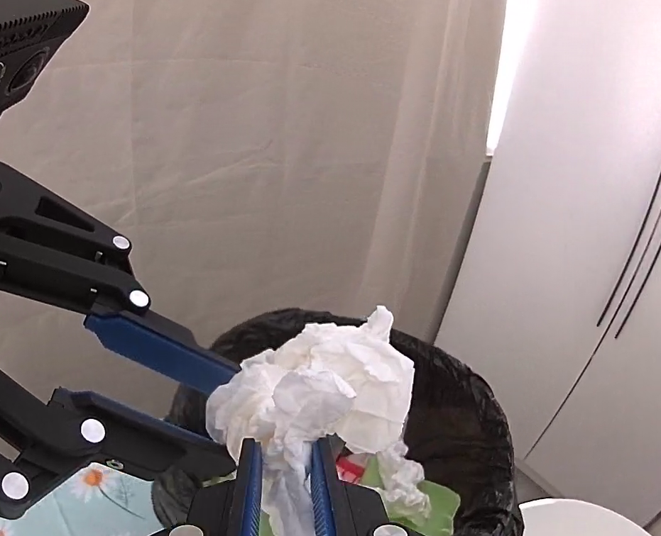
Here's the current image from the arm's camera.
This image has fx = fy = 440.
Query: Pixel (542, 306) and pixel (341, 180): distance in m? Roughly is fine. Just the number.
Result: 0.73
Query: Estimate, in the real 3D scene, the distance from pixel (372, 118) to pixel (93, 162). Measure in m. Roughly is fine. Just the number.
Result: 0.50
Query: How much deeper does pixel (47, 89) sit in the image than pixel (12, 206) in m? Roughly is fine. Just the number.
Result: 0.28
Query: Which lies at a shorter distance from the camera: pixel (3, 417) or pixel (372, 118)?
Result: pixel (3, 417)
